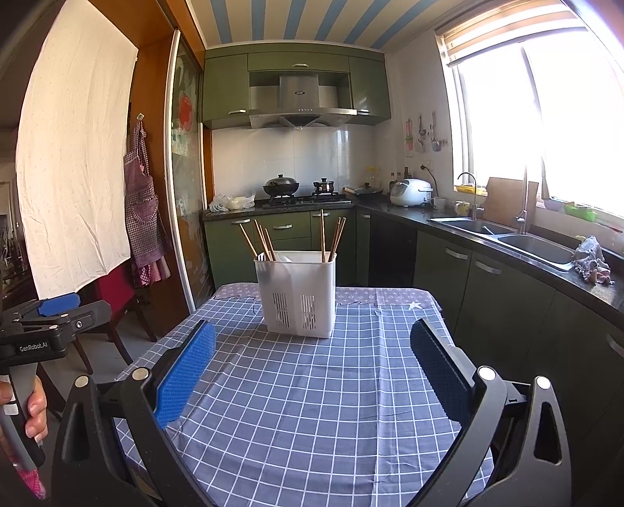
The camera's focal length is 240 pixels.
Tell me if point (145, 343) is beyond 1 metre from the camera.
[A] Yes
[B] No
A
